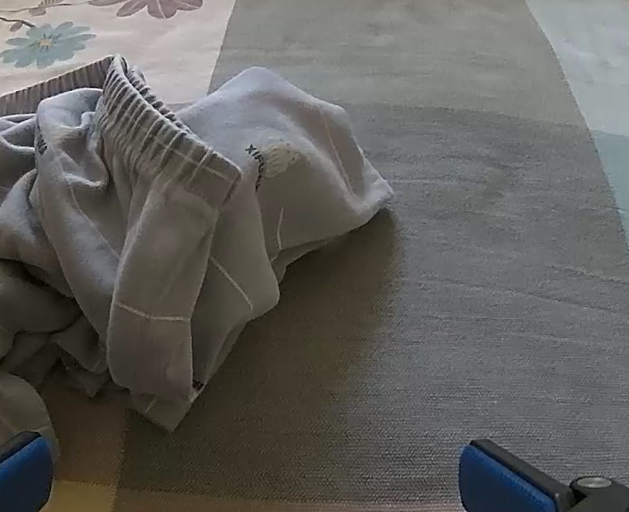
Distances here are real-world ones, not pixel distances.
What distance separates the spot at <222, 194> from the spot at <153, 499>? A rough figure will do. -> 117 millimetres.
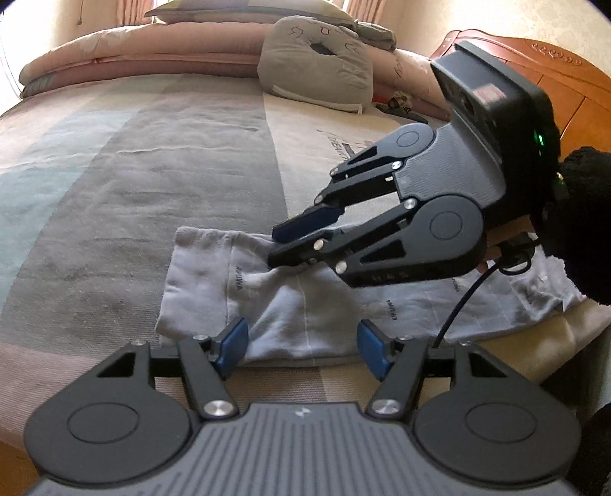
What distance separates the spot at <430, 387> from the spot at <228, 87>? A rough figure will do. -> 710 millimetres.
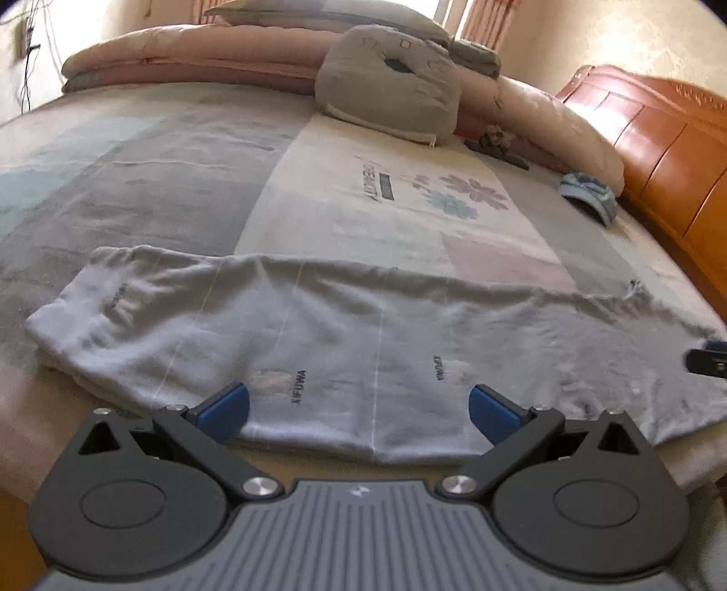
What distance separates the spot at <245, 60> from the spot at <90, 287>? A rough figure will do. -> 818 millimetres.
